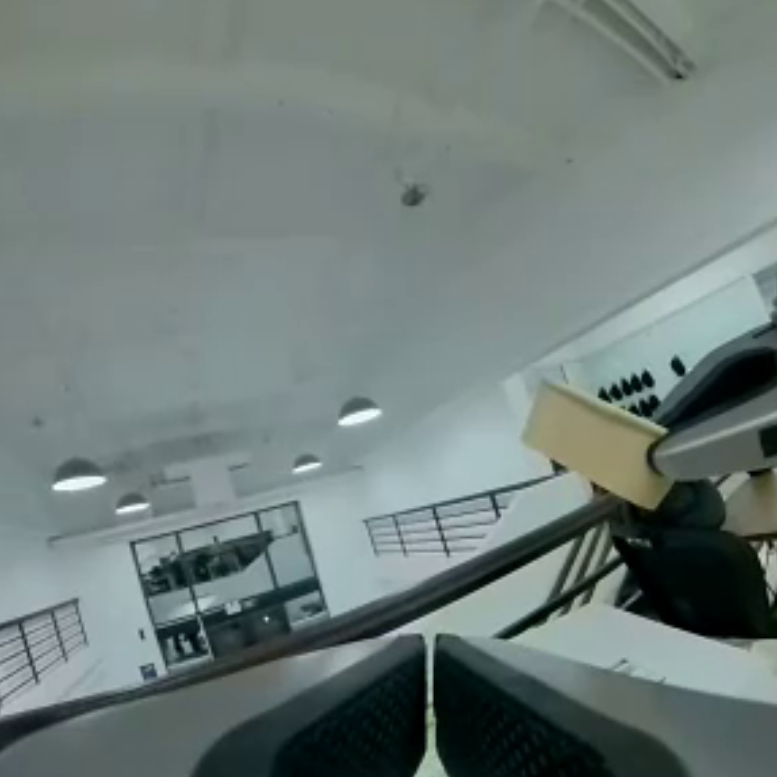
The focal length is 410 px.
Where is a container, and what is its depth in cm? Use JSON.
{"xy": [591, 445], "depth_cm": 23.5}
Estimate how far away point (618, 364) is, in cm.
528.9
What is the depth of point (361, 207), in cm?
307.4
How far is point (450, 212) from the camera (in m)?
3.464
